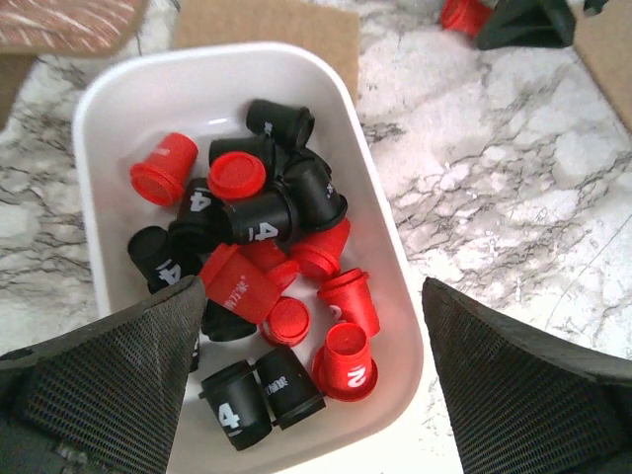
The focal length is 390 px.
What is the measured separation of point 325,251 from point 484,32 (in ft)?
0.778

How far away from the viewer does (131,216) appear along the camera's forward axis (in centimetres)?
25.9

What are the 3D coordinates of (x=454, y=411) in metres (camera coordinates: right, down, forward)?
(0.042, 0.052, 0.115)

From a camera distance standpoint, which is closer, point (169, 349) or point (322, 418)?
point (169, 349)

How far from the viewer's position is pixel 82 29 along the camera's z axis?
11.06 inches

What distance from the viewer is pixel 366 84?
12.95 inches

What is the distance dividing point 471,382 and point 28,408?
97 mm

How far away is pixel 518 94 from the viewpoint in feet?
1.161

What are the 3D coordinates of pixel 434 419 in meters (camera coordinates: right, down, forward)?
(0.081, 0.124, 0.264)

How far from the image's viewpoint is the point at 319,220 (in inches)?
9.64

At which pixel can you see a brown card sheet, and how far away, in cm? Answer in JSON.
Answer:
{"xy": [267, 25], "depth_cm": 31.6}

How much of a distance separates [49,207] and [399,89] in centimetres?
28.4

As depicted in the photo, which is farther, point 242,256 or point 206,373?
point 206,373

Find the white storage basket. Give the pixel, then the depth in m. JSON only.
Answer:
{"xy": [148, 109], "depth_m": 0.256}

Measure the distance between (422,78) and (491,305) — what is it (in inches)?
7.97

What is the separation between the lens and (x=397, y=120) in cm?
32.4

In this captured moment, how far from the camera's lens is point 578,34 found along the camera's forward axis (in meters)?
0.379

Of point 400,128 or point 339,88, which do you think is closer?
point 339,88

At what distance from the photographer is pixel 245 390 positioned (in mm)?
219
